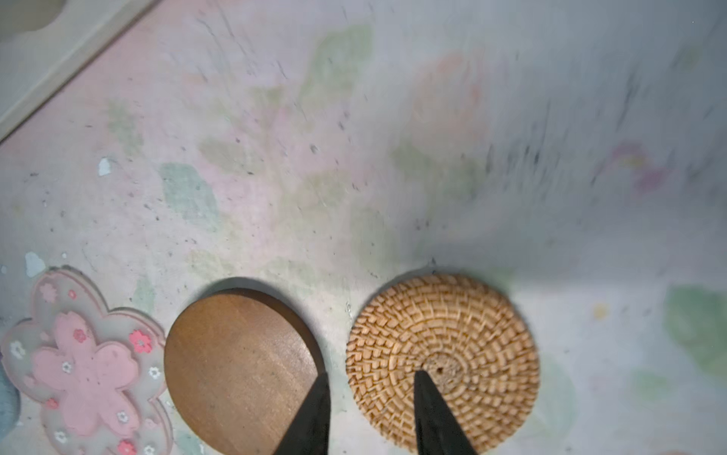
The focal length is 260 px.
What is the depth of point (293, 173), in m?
0.148
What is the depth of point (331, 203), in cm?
14.7
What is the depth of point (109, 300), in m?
0.184
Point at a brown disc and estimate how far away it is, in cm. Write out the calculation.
Pixel: (440, 324)
Edges: (346, 360), (538, 365)
Size in the image = √((538 - 346)² + (365 - 360)²) = 192 px
Actual size ≈ 10.2 cm
Depth = focal length · actual size / size in the image = 260 · 10.2 / 192 = 13.8 cm
